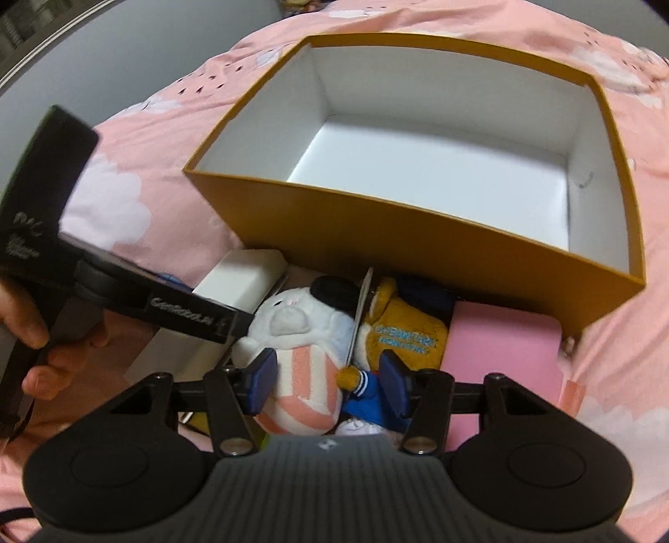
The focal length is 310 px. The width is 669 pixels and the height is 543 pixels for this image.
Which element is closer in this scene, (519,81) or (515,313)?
(515,313)

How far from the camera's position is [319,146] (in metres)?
0.327

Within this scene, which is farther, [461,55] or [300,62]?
[300,62]

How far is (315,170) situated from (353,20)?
15.41 inches

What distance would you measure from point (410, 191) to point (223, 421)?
0.261m

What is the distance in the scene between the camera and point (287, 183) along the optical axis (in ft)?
0.545

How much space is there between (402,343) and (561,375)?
10.7 centimetres

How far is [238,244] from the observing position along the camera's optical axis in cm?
28.4

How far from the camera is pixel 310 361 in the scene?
0.564ft

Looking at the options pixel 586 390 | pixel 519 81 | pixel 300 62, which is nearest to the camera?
pixel 586 390

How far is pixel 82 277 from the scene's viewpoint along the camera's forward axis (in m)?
0.113

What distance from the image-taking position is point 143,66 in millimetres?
913

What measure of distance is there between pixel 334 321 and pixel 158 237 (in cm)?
18.7

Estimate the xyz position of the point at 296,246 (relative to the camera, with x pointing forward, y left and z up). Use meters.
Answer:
(0.233, 0.029, 0.029)

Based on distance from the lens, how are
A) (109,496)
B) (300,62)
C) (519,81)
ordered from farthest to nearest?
(300,62), (519,81), (109,496)

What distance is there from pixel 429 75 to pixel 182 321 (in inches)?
12.21

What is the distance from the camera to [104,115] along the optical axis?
879 millimetres

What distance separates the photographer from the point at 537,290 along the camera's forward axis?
0.498ft

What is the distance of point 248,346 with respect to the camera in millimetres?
185

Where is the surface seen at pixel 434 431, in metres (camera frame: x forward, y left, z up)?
(0.062, -0.022, -0.033)

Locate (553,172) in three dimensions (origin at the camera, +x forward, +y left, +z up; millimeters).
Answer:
(250, -225, 116)

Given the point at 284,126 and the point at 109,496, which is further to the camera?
the point at 284,126

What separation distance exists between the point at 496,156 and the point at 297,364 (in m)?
0.278
